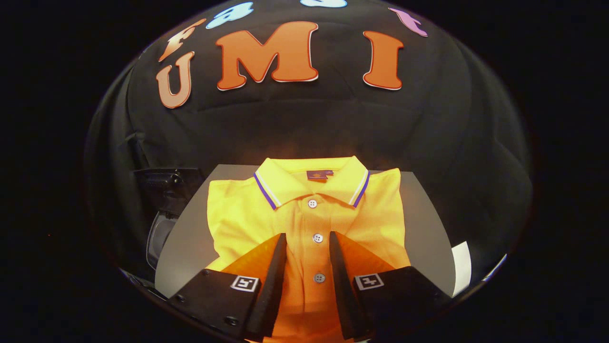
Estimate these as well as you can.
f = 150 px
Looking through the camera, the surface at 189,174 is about 74.9 cm away.
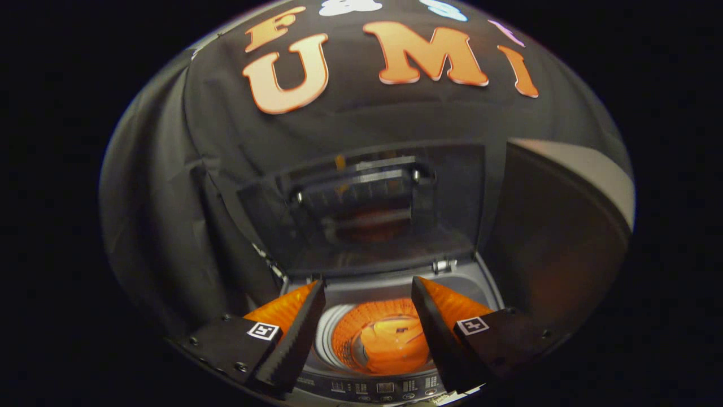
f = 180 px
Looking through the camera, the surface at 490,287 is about 27.7 cm away.
